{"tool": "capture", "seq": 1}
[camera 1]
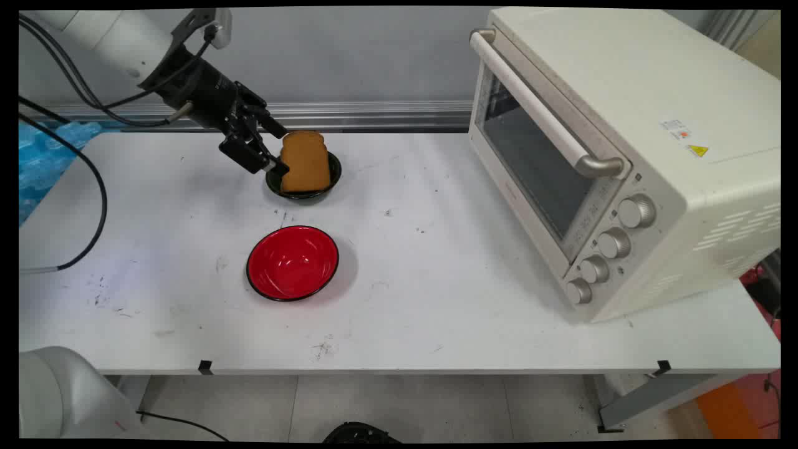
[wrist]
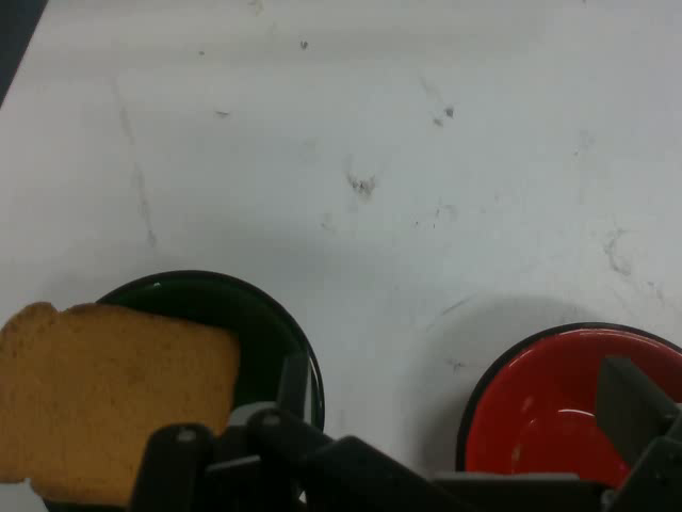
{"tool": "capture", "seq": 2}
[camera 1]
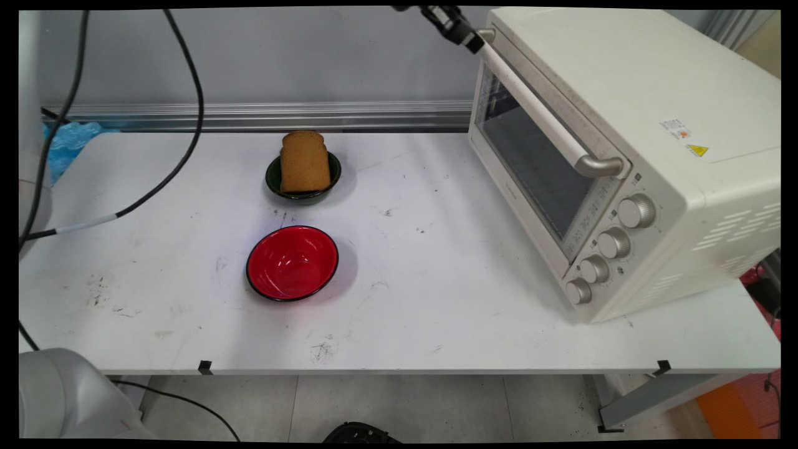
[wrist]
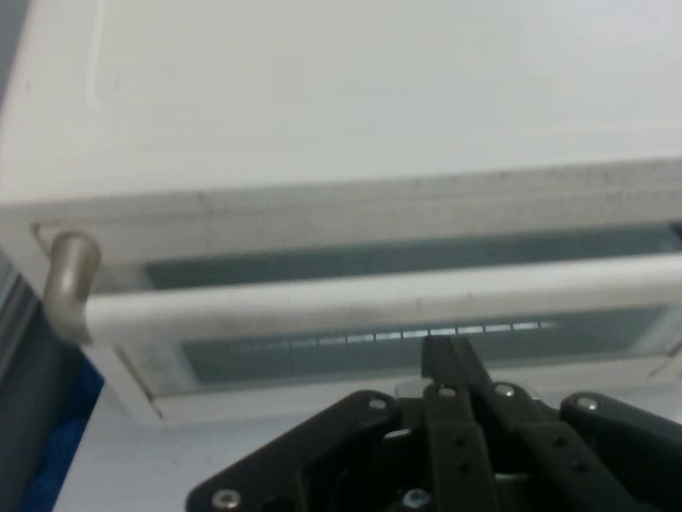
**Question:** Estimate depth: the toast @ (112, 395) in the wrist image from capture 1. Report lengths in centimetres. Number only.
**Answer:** 29.9

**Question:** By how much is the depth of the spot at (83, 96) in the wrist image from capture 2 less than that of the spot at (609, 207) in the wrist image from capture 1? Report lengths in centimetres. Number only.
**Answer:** 11.1

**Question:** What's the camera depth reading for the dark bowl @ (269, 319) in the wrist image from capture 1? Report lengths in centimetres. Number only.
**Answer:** 34.7

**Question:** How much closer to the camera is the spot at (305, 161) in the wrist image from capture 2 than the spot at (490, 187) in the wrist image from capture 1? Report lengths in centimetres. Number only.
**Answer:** 13.9

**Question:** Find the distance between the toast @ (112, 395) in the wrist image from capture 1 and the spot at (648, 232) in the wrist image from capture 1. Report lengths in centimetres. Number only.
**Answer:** 33.0

